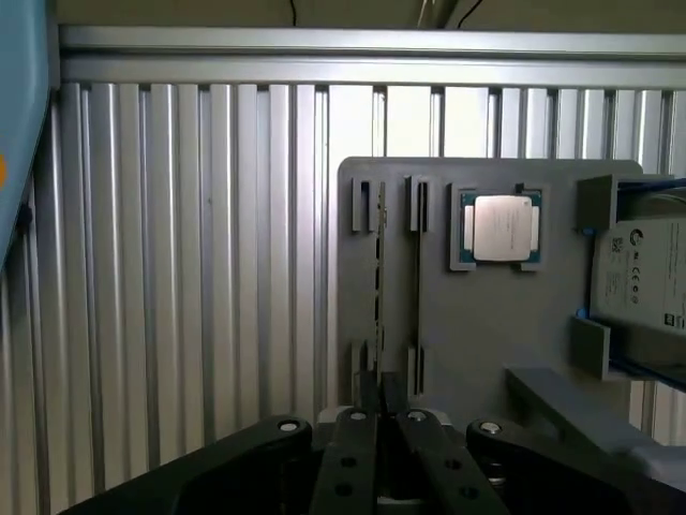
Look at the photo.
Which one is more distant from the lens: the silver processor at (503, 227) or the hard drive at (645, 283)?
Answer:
The farther one is the silver processor.
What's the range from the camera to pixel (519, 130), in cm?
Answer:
I'd say 29 cm.
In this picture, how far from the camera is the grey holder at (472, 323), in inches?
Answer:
Roughly 11 in from the viewpoint.
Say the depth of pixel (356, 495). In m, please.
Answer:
Close to 0.07 m.
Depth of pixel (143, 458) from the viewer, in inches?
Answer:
Somewhere near 12 in.
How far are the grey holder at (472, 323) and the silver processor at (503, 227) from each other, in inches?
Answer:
Approximately 3 in.
